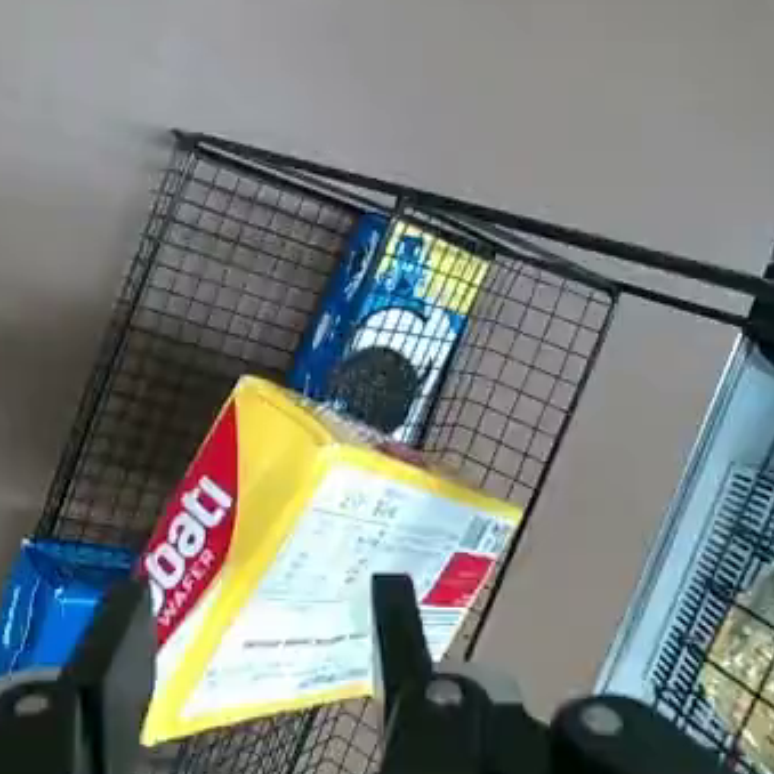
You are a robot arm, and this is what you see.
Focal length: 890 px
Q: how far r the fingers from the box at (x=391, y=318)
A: 0.315 meters
